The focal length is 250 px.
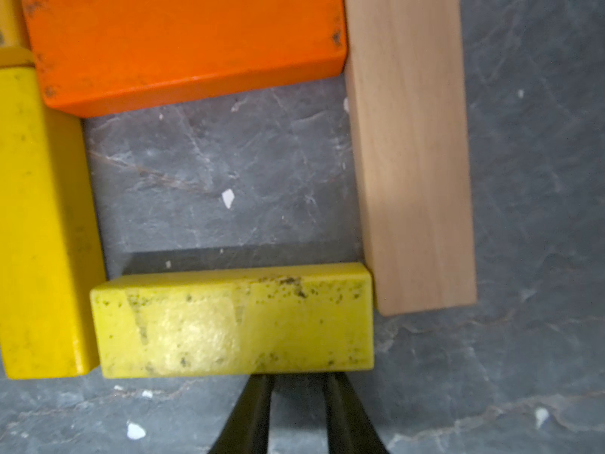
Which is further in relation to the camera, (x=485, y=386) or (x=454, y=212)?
(x=485, y=386)

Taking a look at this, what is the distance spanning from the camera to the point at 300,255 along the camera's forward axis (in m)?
0.092

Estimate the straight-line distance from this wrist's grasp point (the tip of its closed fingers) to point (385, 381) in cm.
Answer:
3.2

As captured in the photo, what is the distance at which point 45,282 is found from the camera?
0.082 meters

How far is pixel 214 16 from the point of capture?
7.1 cm

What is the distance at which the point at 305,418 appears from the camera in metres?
0.100

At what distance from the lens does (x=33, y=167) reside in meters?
0.078

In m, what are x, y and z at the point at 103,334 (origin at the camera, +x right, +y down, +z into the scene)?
(-0.064, 0.032, 0.082)

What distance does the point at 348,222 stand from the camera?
0.090m

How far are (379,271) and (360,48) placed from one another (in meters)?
0.060

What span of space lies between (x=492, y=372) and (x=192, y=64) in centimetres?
14.1

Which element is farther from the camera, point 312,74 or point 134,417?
point 134,417

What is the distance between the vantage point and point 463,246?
0.249 feet

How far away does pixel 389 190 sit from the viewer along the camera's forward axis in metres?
0.075

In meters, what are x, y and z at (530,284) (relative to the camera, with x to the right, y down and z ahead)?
(0.081, 0.019, 0.090)

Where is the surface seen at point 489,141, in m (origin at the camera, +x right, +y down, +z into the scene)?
(0.062, -0.027, 0.085)

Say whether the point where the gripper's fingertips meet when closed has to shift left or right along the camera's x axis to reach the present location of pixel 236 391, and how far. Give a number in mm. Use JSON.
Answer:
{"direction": "left", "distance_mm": 26}

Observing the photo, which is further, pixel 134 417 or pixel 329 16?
pixel 134 417

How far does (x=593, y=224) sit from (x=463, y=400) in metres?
0.073

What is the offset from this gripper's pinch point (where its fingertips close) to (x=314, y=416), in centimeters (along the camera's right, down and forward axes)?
(0.5, 1.8, 0.4)

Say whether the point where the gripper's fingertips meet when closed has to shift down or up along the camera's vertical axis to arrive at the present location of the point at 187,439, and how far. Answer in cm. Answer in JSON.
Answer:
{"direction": "down", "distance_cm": 3.0}

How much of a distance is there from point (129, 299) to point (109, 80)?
6.2 cm

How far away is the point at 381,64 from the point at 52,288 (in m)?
0.121

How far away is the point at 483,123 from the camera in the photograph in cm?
8.5
